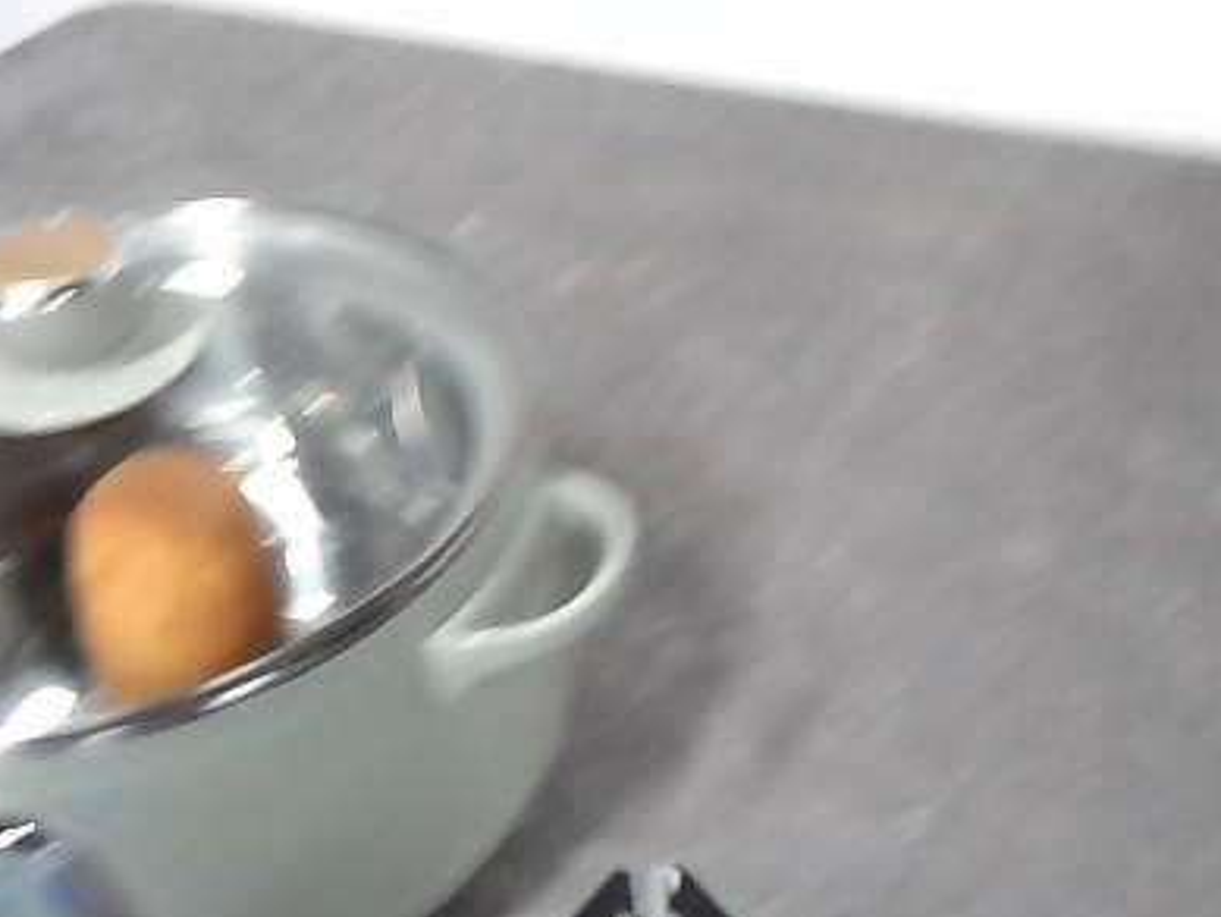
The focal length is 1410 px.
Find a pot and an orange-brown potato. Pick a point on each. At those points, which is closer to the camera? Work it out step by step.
Pot: at (218, 796), depth ≈ 34.4 cm
Orange-brown potato: at (167, 569), depth ≈ 41.4 cm
Compare the depths: 34.4 < 41.4
Answer: pot
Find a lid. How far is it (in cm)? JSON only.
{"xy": [92, 497], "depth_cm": 42.8}
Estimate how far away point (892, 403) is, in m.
0.620
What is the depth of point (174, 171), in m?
0.828
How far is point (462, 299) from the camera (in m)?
0.440
